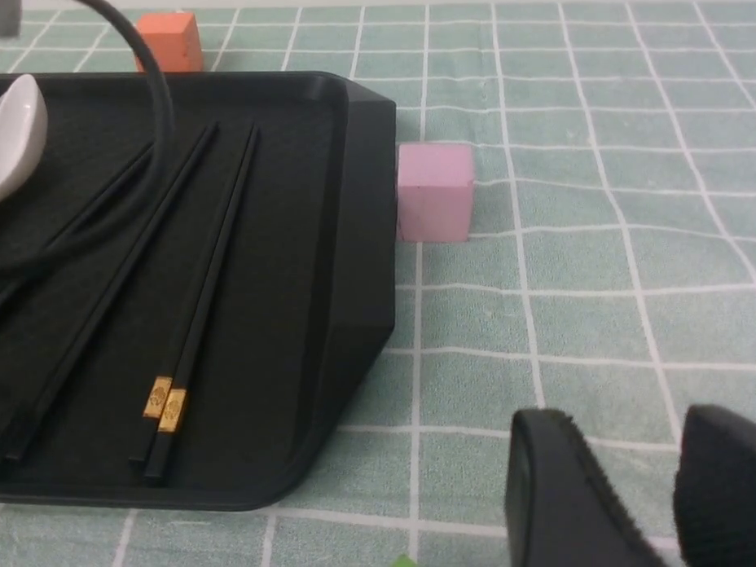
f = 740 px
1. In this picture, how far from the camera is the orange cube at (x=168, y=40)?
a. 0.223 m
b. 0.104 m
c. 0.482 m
c
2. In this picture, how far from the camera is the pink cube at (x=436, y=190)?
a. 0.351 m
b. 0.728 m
a
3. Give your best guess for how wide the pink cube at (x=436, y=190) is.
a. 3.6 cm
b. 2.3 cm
a
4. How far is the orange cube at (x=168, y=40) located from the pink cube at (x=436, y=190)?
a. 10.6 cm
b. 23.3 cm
b
